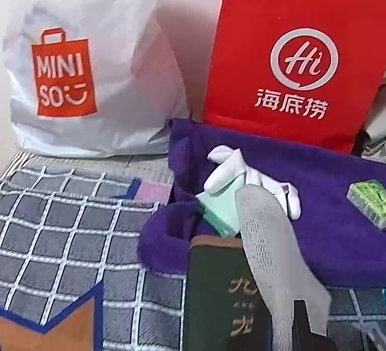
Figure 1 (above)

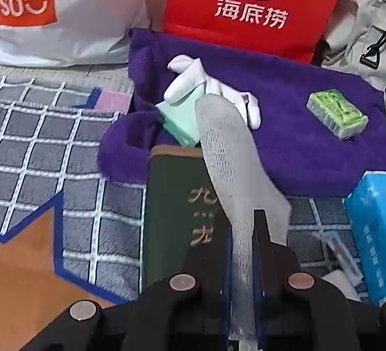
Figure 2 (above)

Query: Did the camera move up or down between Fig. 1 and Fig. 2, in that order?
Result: down
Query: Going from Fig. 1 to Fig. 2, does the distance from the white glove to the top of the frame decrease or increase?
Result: decrease
